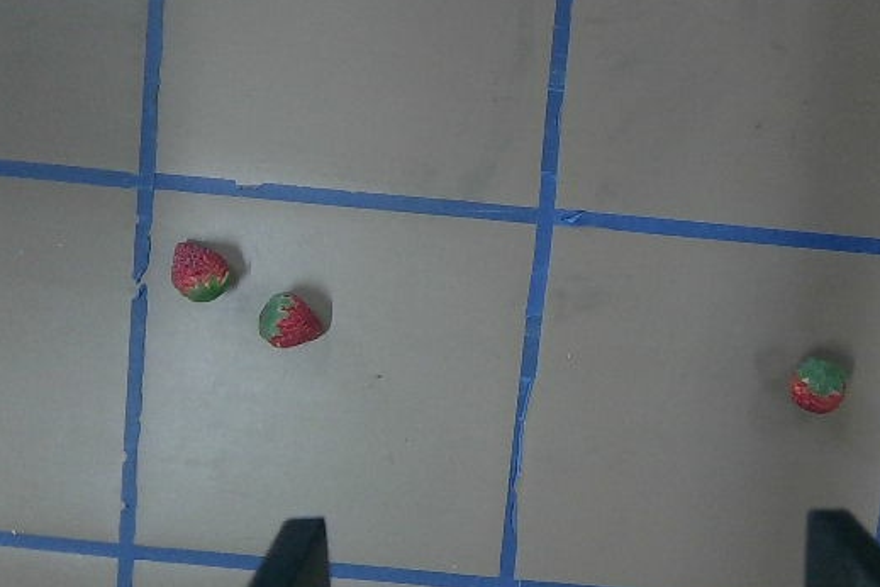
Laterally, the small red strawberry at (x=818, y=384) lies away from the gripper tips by seventeen centimetres right.
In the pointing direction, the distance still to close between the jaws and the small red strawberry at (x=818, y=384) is thirty-one centimetres.
